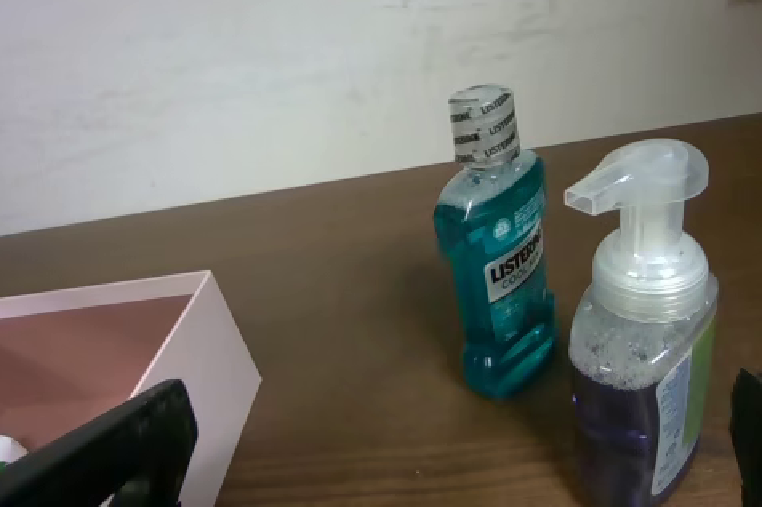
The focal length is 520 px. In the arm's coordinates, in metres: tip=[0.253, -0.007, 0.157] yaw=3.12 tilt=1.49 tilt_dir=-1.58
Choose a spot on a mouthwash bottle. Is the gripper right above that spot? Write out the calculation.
Mouthwash bottle: pixel (487, 216)
Where the gripper would land: below the image
Offset right in the image ≈ 0.014 m
Offset up in the image ≈ 0.154 m
Image right, in the arm's axes = (cos(yaw), sin(yaw)) = (cos(3.12), sin(3.12)) = (-1.000, 0.022)
Image up, in the arm's axes = (-sin(yaw), cos(yaw)) = (-0.022, -1.000)
Move = offset right * image right + offset up * image up = 0.014 * (-1.000, 0.022) + 0.154 * (-0.022, -1.000) = (-0.017, -0.154) m
New position = tip + move = (0.253, -0.007) + (-0.017, -0.154) = (0.236, -0.161) m
Length of the move = sqrt((-0.017)^2 + (-0.154)^2) = 0.155 m
Lined up (within 0.02 m)? 0.155 >= 0.02, so no
